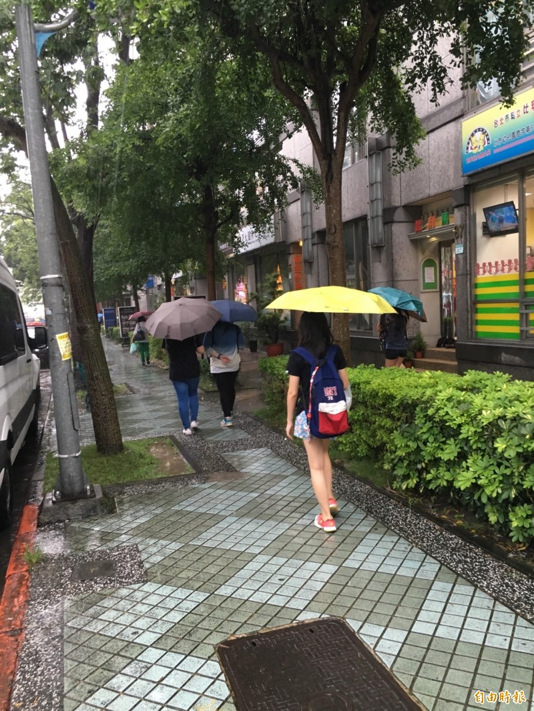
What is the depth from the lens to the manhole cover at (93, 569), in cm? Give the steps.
Edges: (71, 573), (115, 568)
Actual size across the view ≈ 32.7 cm
Size in the image = √((115 - 71)² + (573 - 568)²) = 44 px
Focal length ≈ 550 px
Depth = focal length · actual size / size in the image = 550 · 32.7 / 44 = 408.8 cm
